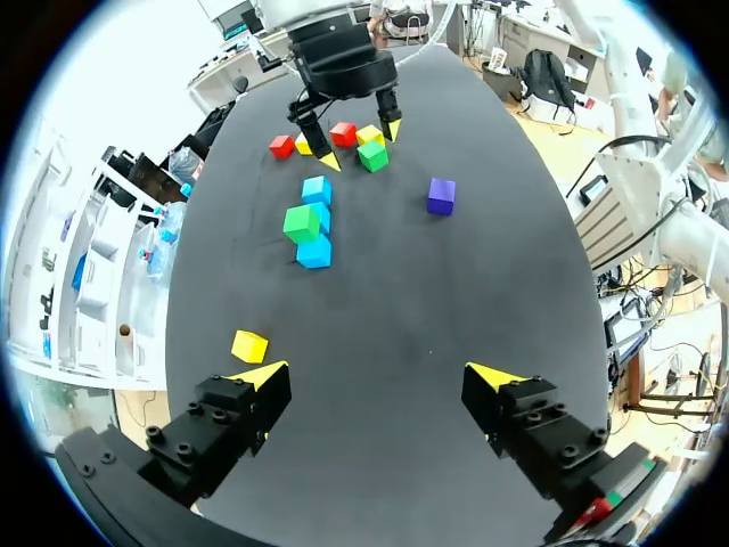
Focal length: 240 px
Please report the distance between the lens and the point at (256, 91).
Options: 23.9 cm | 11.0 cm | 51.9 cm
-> 51.9 cm
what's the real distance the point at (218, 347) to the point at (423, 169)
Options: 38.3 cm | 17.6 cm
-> 38.3 cm
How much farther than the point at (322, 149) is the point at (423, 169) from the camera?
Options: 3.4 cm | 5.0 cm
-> 5.0 cm
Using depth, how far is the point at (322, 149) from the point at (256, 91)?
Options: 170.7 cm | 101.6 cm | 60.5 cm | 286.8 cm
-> 60.5 cm
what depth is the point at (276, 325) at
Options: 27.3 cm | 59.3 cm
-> 27.3 cm
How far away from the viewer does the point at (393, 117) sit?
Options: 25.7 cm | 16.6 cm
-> 25.7 cm
